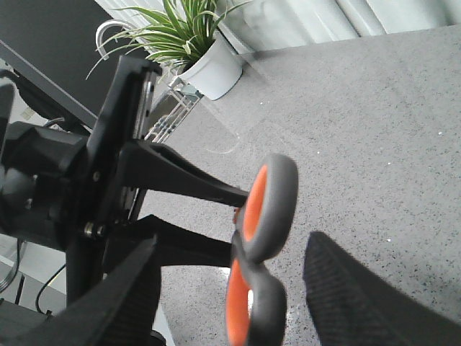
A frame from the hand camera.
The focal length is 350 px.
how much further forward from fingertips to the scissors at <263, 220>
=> ~6 mm
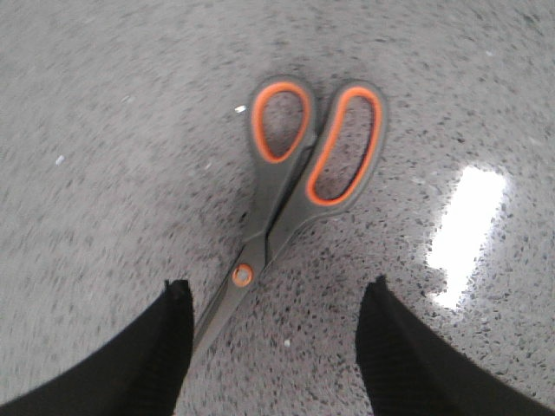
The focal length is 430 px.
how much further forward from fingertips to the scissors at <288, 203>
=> ~114 mm
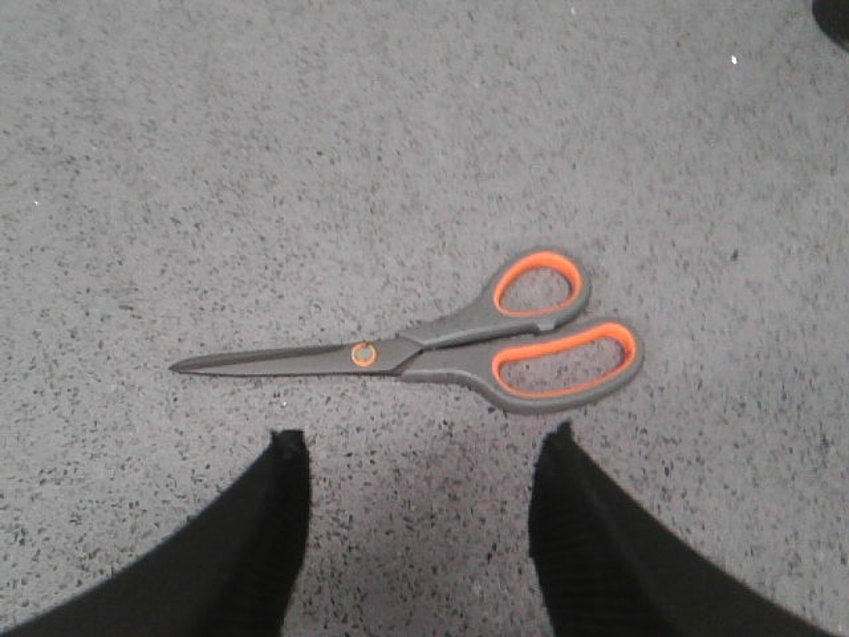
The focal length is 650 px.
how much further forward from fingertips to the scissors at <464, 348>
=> ~157 mm
